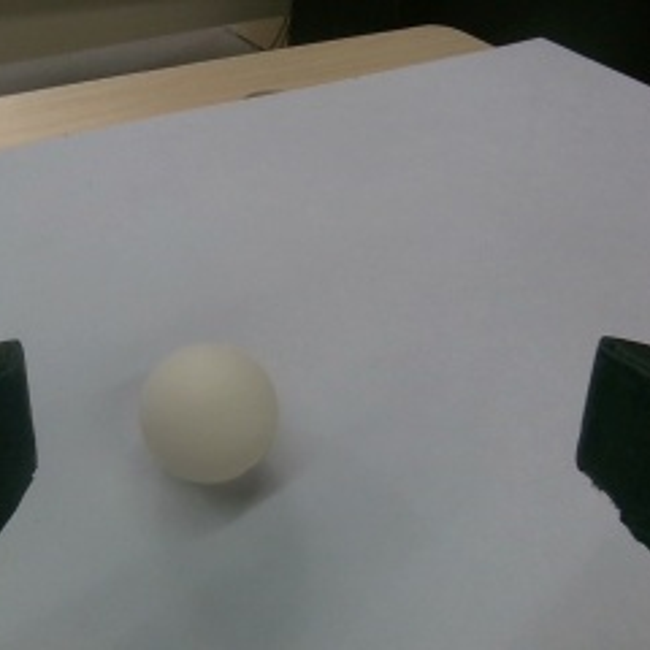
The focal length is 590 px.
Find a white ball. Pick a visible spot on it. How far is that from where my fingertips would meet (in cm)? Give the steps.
Where the fingertips would meet: pixel (296, 364), depth: about 11.4 cm
White ball: pixel (209, 410), depth: about 15.6 cm
Forward = object depth - fingertip depth = 15.6 - 11.4 = 4.2 cm
Right of the fingertips: about -1.9 cm
Down from the fingertips: about 1.5 cm
Distance = sqrt(forward^2 + right^2 + down^2) = sqrt(4.2^2 + (-1.9)^2 + 1.5^2) = 4.8 cm
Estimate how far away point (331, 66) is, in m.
0.440
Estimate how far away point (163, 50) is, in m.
1.512
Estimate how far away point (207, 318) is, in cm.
22.5
